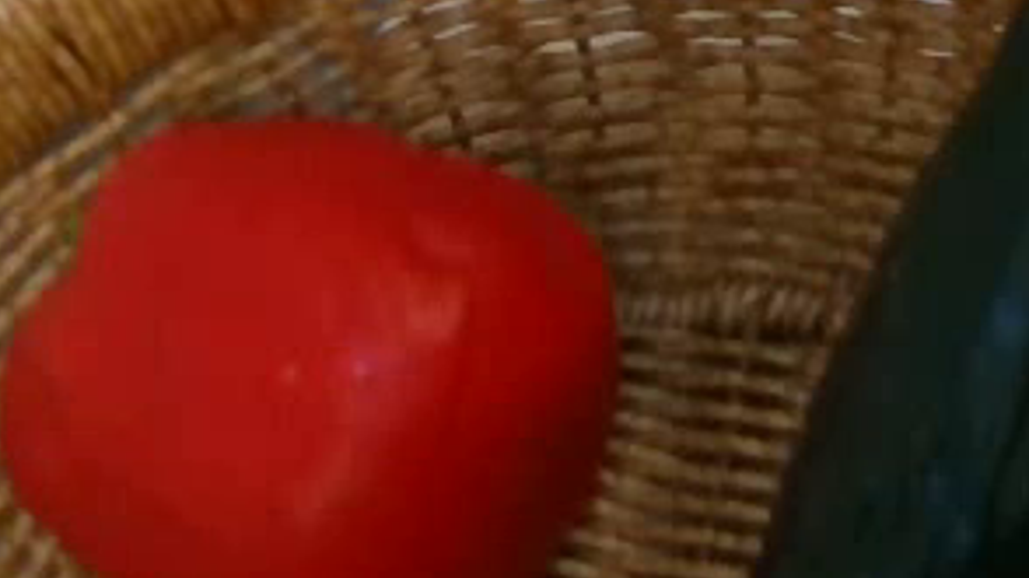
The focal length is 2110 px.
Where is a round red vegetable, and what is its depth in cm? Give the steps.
Position in the image: (309, 397)
Edge pixels: (80, 241), (566, 533)
Size in the image = sqrt((566 - 80)**2 + (533 - 241)**2) = 567 px
True size ~ 7.4 cm
Distance from the camera = focal length * true size / size in the image = 2110 * 7.4 / 567 = 27.5 cm
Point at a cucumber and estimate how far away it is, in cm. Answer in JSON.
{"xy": [960, 415], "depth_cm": 22.8}
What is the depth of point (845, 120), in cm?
31.3
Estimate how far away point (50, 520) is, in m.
0.266
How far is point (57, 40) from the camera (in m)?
0.287
